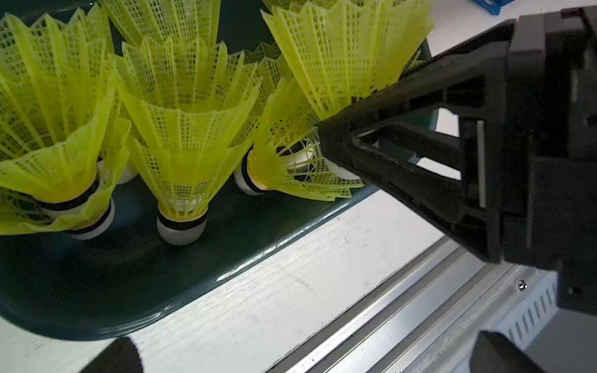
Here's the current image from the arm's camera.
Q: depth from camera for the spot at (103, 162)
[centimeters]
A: 15.7 centimeters
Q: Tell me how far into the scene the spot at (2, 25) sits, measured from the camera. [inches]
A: 5.5 inches
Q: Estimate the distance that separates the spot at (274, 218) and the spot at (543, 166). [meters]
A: 0.134 meters
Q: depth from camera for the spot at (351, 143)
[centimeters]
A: 15.5 centimeters
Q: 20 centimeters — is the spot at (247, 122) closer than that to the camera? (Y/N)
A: Y
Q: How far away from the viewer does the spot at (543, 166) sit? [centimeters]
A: 9.3 centimeters
